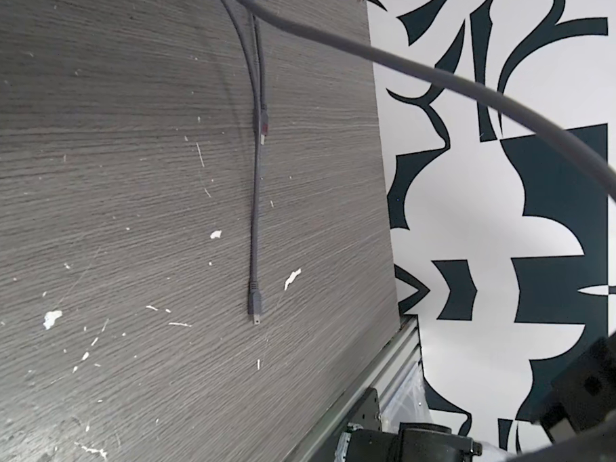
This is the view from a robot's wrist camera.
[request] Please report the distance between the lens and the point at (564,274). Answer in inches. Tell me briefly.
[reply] The point at (564,274) appears at a camera distance of 25.8 in.
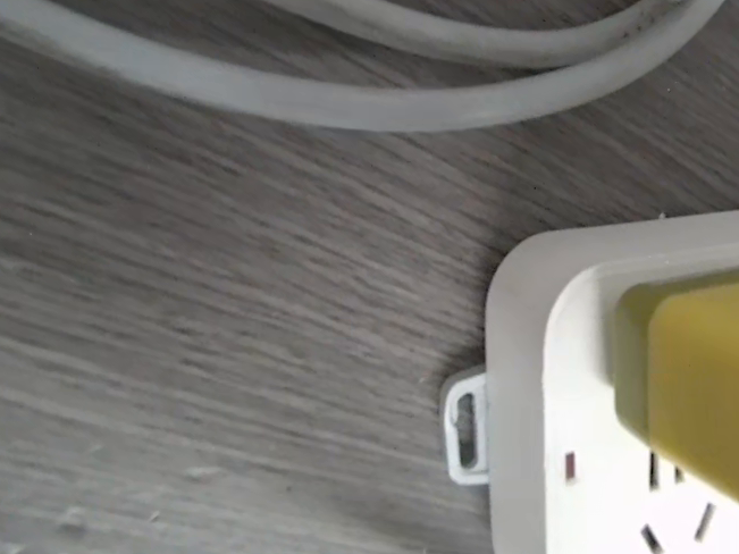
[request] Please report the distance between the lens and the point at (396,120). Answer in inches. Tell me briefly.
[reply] The point at (396,120) appears at a camera distance of 5.1 in.
